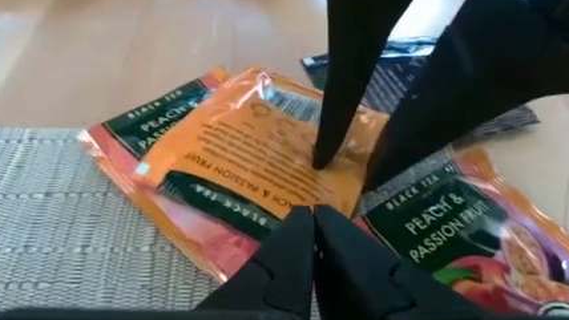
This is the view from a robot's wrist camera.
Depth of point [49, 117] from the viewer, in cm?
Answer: 16.0 centimeters
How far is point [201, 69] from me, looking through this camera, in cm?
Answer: 18.3 centimeters
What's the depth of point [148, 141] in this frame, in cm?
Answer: 15.0 centimeters
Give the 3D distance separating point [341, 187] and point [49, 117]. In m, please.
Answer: 0.113 meters
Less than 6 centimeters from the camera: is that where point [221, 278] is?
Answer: No
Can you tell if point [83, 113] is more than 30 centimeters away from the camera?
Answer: No
